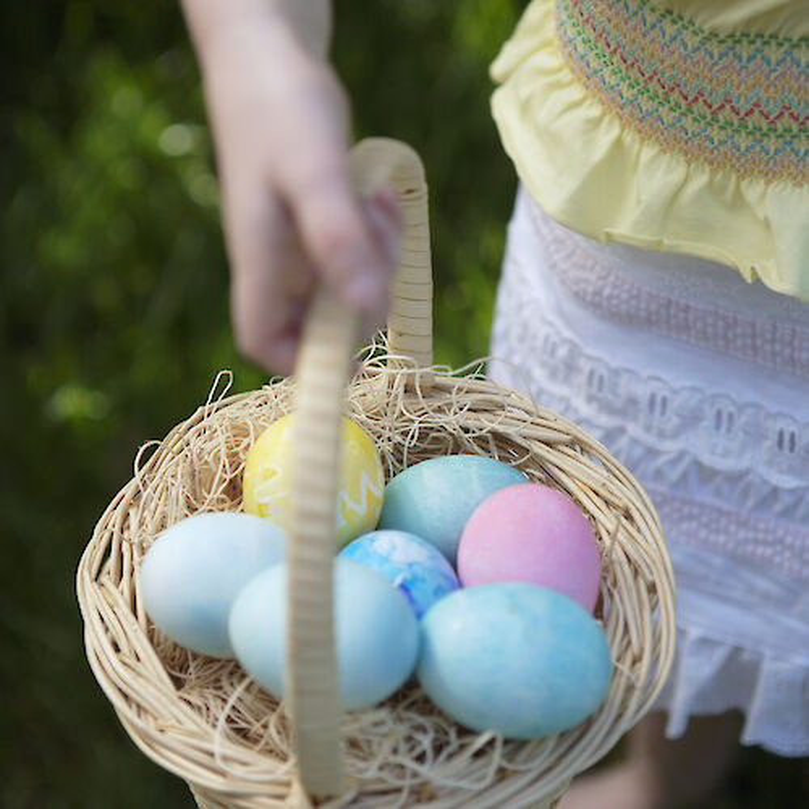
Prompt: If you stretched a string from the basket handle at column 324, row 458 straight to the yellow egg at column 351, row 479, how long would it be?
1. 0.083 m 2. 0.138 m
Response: 2.

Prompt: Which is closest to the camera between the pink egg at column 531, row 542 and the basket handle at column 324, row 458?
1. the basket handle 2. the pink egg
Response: 1.

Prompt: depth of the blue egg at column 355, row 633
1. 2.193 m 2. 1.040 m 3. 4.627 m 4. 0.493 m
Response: 4.

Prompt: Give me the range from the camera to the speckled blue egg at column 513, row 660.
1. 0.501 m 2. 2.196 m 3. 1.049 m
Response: 1.

